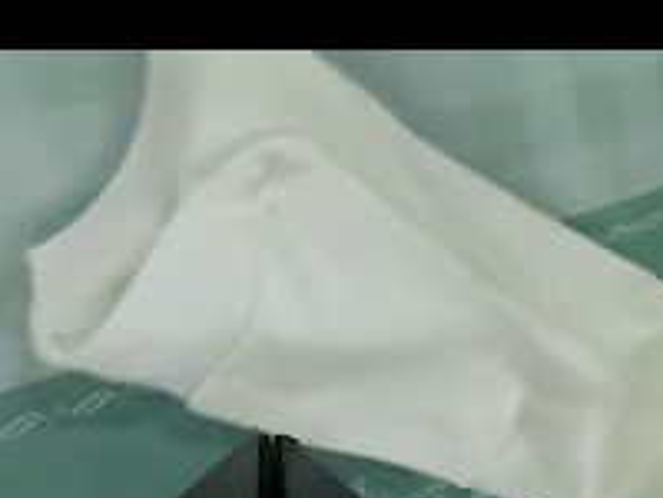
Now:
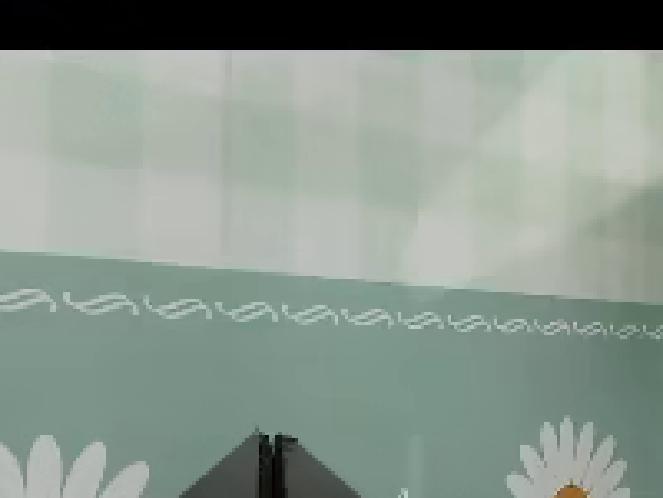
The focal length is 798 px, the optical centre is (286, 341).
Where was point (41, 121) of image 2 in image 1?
out of view
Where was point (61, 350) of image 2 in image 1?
out of view
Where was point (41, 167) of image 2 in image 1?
out of view
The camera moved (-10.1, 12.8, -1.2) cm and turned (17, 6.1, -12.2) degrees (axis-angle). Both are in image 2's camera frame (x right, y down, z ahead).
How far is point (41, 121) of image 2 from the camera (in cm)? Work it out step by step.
Match in image 1: out of view, so can't triangulate
Depth by eye ≈ 32.3 cm
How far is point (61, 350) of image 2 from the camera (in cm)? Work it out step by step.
Match in image 1: out of view, so can't triangulate
Depth by eye ≈ 32.3 cm
